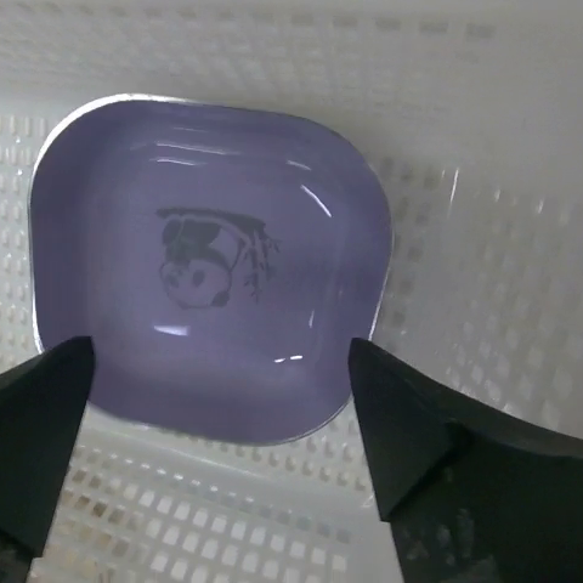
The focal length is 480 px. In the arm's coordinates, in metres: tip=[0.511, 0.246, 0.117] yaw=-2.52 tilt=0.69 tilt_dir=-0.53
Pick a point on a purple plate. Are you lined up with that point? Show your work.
Purple plate: pixel (209, 239)
Where the gripper would land if it went straight down: (278, 290)
Gap right in the image: about -0.034 m
Gap up in the image: about 0.022 m
Image right, in the arm's axes = (cos(yaw), sin(yaw)) = (cos(-2.52), sin(-2.52)) = (-0.813, -0.582)
Image up, in the arm's axes = (-sin(yaw), cos(yaw)) = (0.582, -0.813)
Move = gap right * image right + gap up * image up = -0.034 * (-0.813, -0.582) + 0.022 * (0.582, -0.813) = (0.040, 0.002) m
New position = tip + move = (0.511, 0.246) + (0.040, 0.002) = (0.551, 0.248) m
Length of the move = sqrt(0.040^2 + 0.002^2) = 0.040 m
Lined up (within 0.02 m)? 0.040 >= 0.02, so no
